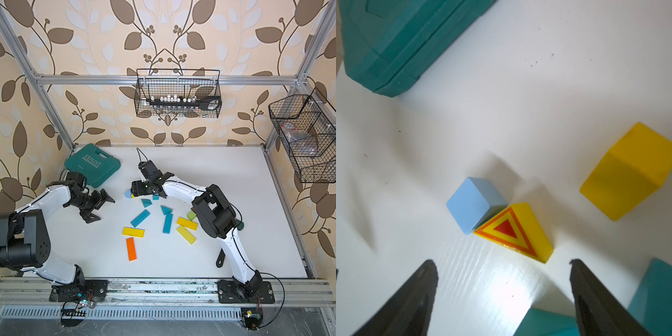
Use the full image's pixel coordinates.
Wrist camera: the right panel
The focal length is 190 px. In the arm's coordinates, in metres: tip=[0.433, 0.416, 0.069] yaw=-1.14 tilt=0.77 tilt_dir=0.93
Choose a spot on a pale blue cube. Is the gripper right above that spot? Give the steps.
Pale blue cube: pixel (474, 203)
Where the gripper would land: (517, 259)
Error right in the image ≈ -0.034 m
Error up in the image ≈ 0.032 m
Image right, in the arm's axes = (cos(yaw), sin(yaw)) = (cos(-1.14), sin(-1.14)) = (0.418, -0.909)
Image up, in the arm's axes = (-sin(yaw), cos(yaw)) = (0.909, 0.418)
Move = error right × image right + error up × image up = -0.034 × (0.418, -0.909) + 0.032 × (0.909, 0.418) = (0.015, 0.044) m
Goal = tip + move = (0.433, 0.416) + (0.015, 0.044) = (0.448, 0.460) m
Distance to move = √(0.015² + 0.044²) = 0.046 m
Lined up (within 0.02 m)? 0.046 ≥ 0.02, so no
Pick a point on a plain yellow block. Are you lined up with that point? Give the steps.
Plain yellow block: pixel (631, 171)
Where the gripper would land: (517, 259)
Error right in the image ≈ 0.064 m
Error up in the image ≈ 0.048 m
Image right, in the arm's axes = (cos(yaw), sin(yaw)) = (cos(-1.14), sin(-1.14)) = (0.418, -0.909)
Image up, in the arm's axes = (-sin(yaw), cos(yaw)) = (0.909, 0.418)
Move = error right × image right + error up × image up = 0.064 × (0.418, -0.909) + 0.048 × (0.909, 0.418) = (0.070, -0.038) m
Goal = tip + move = (0.433, 0.416) + (0.070, -0.038) = (0.503, 0.378) m
Distance to move = √(0.070² + (-0.038)²) = 0.080 m
Lined up (within 0.02 m)? 0.080 ≥ 0.02, so no
